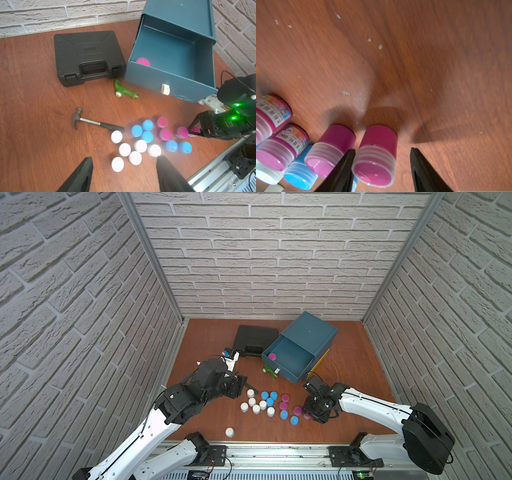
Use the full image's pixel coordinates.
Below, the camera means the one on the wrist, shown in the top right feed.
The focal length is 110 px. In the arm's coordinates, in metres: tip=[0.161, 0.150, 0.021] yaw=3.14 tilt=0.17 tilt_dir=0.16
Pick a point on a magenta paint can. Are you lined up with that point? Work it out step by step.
Magenta paint can: at (378, 141)
Going straight down, the gripper lands at: (385, 156)
Error right in the picture ≈ -0.005 m
Error up in the picture ≈ 0.022 m
Picture right, in the arm's axes = (cos(yaw), sin(yaw)) = (cos(3.14), sin(3.14)) = (-1.000, 0.002)
Picture up, in the arm's axes = (-sin(yaw), cos(yaw)) = (-0.002, -1.000)
Move = error right × picture right + error up × picture up = -0.005 × (-1.000, 0.002) + 0.022 × (-0.002, -1.000) = (0.005, -0.022) m
New position = tip + move = (0.161, 0.150) + (0.005, -0.022) = (0.166, 0.128) m
Length of the move = √(0.005² + (-0.022)²) = 0.023 m
Lined up (within 0.02 m)? 0.023 ≥ 0.02, so no
